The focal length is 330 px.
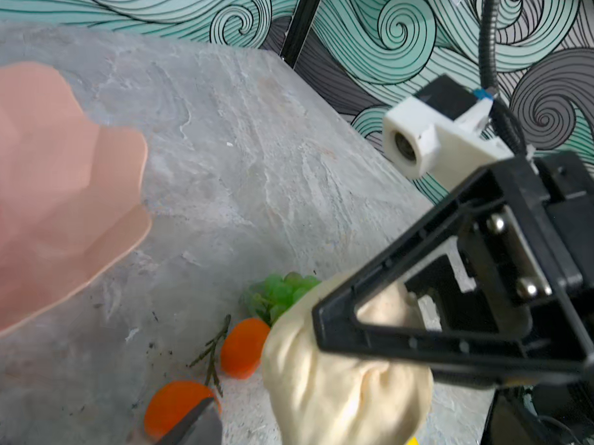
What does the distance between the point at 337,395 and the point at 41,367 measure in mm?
227

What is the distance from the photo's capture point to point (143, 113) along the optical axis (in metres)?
0.448

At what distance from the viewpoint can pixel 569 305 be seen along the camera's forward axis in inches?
3.02

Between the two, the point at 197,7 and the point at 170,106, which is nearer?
the point at 170,106

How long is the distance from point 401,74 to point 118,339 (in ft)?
2.121

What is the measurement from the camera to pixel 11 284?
252 mm

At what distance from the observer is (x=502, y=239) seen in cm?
9.7

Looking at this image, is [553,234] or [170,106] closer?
[553,234]

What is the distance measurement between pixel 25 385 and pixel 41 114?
0.204 meters

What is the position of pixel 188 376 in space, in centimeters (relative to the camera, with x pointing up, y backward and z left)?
(-10.9, -26.8, 7.8)

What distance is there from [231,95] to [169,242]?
312mm

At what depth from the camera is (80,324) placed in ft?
0.877

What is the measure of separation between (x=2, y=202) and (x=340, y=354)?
12.26 inches

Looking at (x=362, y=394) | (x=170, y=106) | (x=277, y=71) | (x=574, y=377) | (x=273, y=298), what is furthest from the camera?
(x=277, y=71)

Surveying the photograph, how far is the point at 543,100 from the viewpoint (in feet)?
1.673

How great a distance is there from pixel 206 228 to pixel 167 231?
0.036 meters

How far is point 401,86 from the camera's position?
673mm

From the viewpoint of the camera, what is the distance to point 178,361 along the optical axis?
0.893ft

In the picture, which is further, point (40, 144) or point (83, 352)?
point (40, 144)

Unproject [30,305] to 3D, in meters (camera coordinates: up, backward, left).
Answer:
(-0.045, -0.224, 0.152)

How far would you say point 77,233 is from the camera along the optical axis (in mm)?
285

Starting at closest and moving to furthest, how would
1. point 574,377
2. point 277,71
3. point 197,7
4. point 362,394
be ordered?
point 574,377
point 362,394
point 197,7
point 277,71

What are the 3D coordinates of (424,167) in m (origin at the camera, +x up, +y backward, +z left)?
(0.028, -0.167, -0.069)
